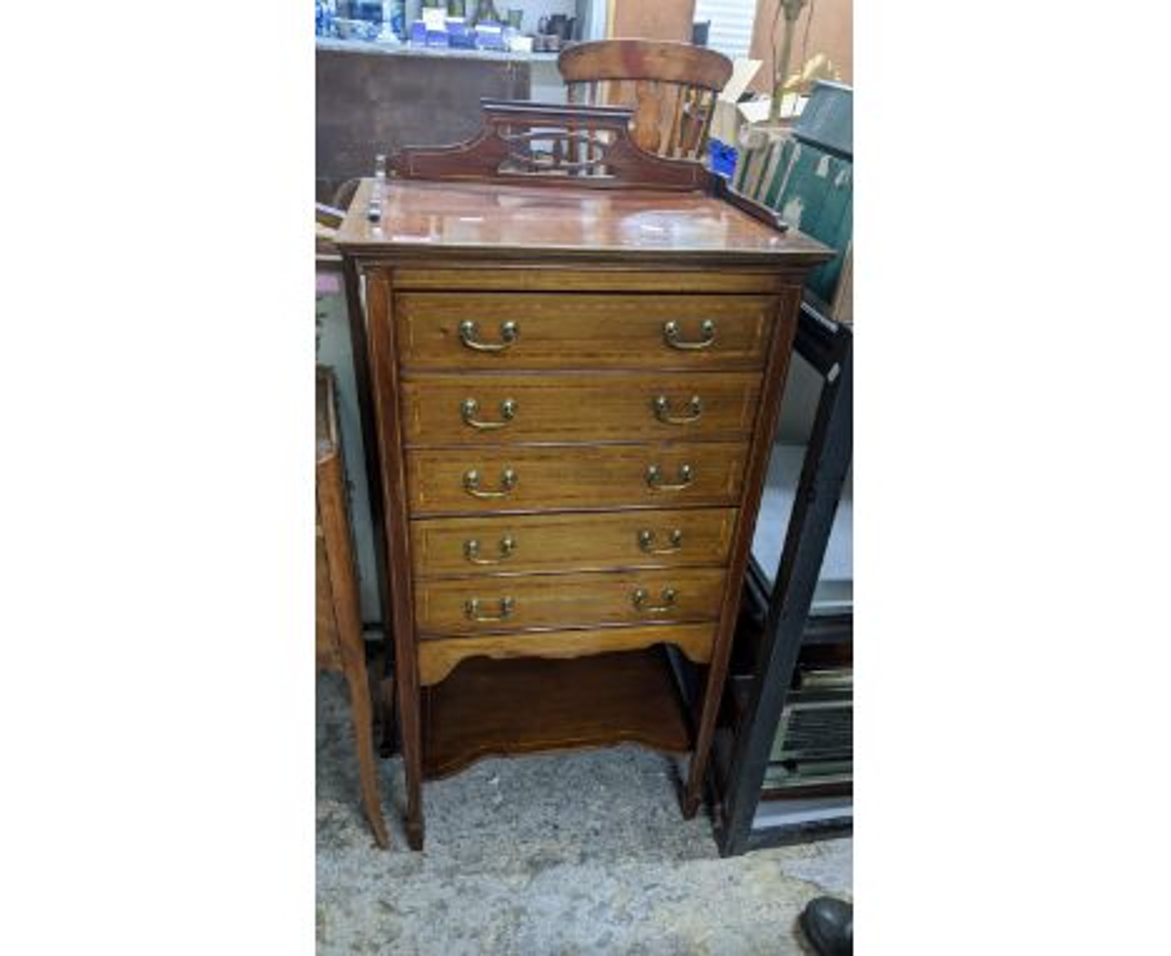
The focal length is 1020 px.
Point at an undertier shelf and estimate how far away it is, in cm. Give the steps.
Pixel: (551, 706)
Endpoints: (424, 722), (679, 696)
Size in pixels = √((679 - 424)² + (722 - 696)²) = 256 px
Actual size ≈ 45.2 cm
Distance from the camera = focal length · actual size / size in pixels = 1020 · 45.2 / 256 = 180.1 cm
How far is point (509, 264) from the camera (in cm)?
119.2
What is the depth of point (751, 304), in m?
1.275
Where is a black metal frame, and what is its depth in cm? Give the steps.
Pixel: (794, 594)
Endpoints: (749, 849), (839, 324)
Size in pixels = √((839 - 749)² + (849 - 324)²) = 533 px
Actual size ≈ 74.2 cm
Distance from the camera = focal length · actual size / size in pixels = 1020 · 74.2 / 533 = 142.0 cm
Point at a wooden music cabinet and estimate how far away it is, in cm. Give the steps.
Pixel: (564, 434)
Endpoints: (554, 744), (574, 108)
Size in pixels = √((574 - 554)² + (744 - 108)²) = 636 px
Actual size ≈ 84.3 cm
Distance from the camera = focal length · actual size / size in pixels = 1020 · 84.3 / 636 = 135.2 cm
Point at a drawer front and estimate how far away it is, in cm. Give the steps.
Pixel: (581, 329)
Endpoints: (396, 329), (766, 329)
Size in pixels = 766 - 396 = 370 px
Actual size ≈ 45.4 cm
Distance from the camera = focal length · actual size / size in pixels = 1020 · 45.4 / 370 = 125.2 cm
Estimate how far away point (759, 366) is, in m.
1.320
